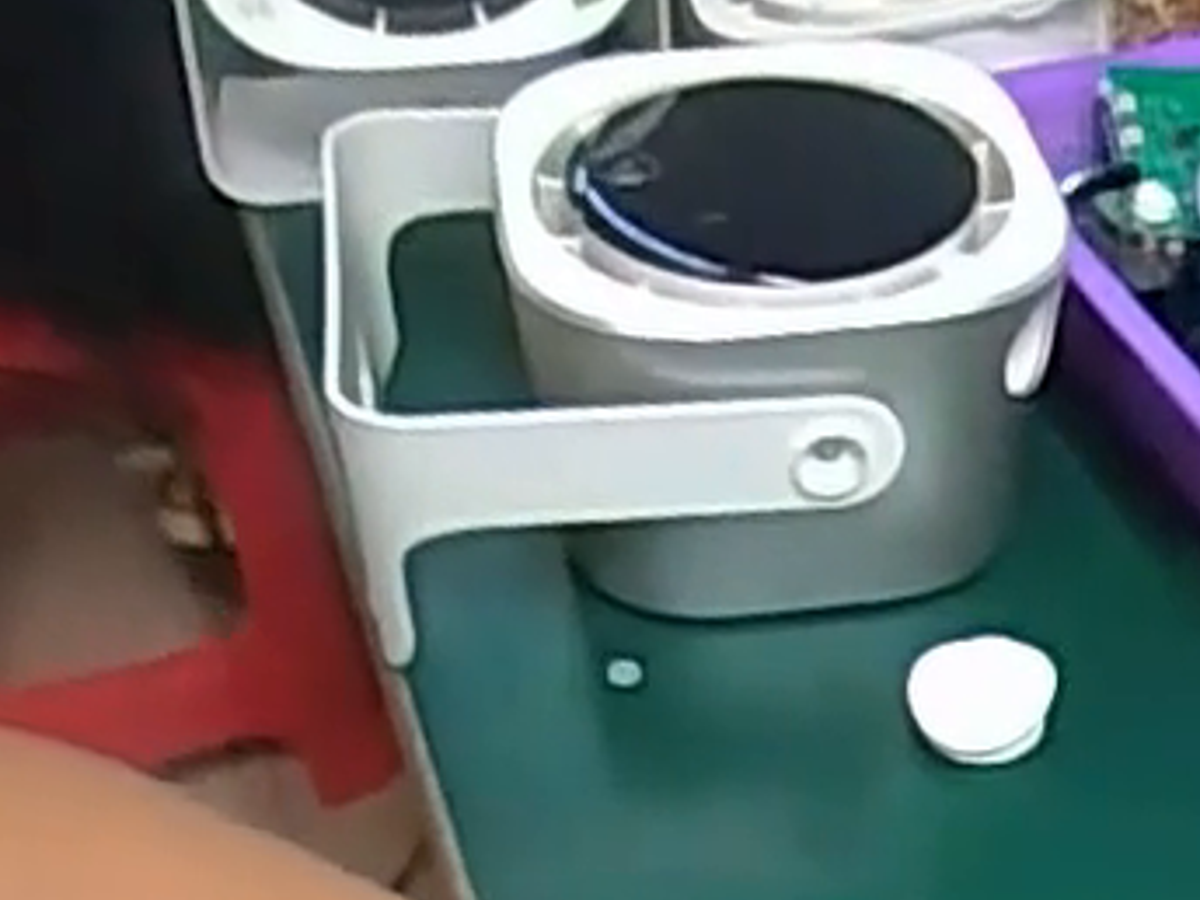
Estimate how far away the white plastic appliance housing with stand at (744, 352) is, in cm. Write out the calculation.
Edge pixels: (324, 343), (1055, 343)
Actual size ≈ 19.5 cm
Size in pixels = 1055 − 324 = 731 px
Focal length ≈ 2340 px
Distance = focal length × actual size ÷ size in pixels = 2340 × 19.5 ÷ 731 = 62.4 cm
